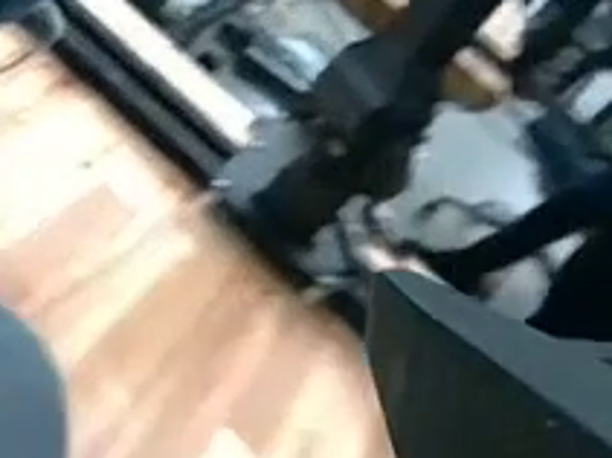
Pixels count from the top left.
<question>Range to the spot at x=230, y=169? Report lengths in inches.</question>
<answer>31.6 in</answer>
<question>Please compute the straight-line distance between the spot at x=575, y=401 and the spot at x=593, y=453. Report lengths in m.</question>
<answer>0.006 m</answer>
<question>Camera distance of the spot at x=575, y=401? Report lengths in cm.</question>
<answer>8.1 cm</answer>
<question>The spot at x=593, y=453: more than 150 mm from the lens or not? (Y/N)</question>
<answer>N</answer>
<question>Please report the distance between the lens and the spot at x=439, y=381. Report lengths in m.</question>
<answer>0.096 m</answer>
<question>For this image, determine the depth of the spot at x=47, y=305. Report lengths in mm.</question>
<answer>565 mm</answer>
